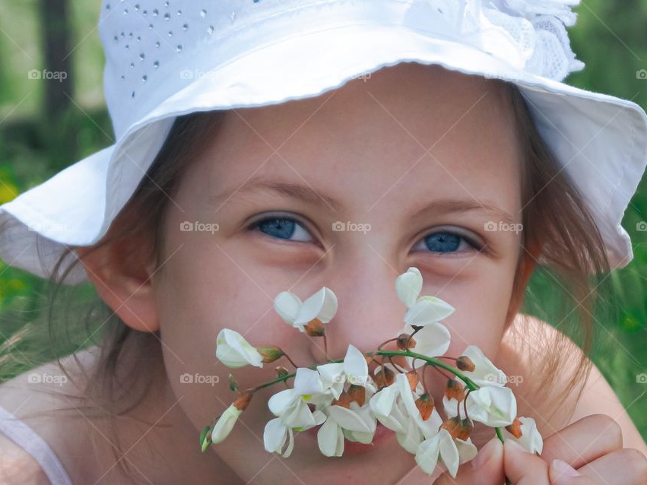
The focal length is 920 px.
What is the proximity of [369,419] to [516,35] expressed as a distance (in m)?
0.77

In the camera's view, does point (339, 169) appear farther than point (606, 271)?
No

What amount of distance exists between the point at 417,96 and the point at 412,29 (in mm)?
118

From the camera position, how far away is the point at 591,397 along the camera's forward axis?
247 centimetres

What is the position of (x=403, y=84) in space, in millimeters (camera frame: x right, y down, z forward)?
(137, -273, 1574)

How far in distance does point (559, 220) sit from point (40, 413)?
4.17ft

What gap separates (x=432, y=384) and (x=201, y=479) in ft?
2.62

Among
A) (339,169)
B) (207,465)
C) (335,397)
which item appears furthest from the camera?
(207,465)

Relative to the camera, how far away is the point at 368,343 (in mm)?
1425

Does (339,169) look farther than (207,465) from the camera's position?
No

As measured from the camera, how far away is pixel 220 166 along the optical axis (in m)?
1.63

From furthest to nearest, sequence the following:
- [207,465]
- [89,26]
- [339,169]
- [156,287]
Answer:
[89,26] > [207,465] > [156,287] > [339,169]

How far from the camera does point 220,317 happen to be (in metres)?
1.59

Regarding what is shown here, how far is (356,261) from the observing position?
1.50 meters

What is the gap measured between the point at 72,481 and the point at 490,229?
1.15 metres

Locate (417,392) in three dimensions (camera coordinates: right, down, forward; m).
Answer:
(0.14, 0.23, 1.37)

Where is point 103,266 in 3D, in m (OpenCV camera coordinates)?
(-0.45, 0.05, 1.87)

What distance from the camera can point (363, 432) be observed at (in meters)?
1.34

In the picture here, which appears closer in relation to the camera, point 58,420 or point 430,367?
point 430,367

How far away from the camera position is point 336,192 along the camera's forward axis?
4.98ft

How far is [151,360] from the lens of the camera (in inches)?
83.7

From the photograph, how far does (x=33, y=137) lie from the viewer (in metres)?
4.21

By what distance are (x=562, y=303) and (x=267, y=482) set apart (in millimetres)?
903
